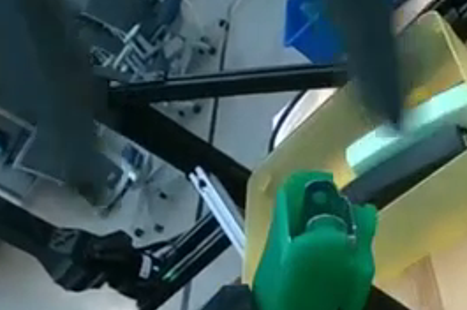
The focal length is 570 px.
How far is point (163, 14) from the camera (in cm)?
452.1
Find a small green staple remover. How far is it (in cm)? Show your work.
Pixel: (307, 280)
Edge pixels: (256, 272), (365, 302)
Apparent size = sqrt((365 - 256)**2 + (302 - 272)**2) = 113 px
Real size ~ 1.8 cm
Depth = focal length * real size / apparent size = 570 * 1.8 / 113 = 9.1 cm
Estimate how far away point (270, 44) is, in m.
3.338
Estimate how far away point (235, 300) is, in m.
0.093
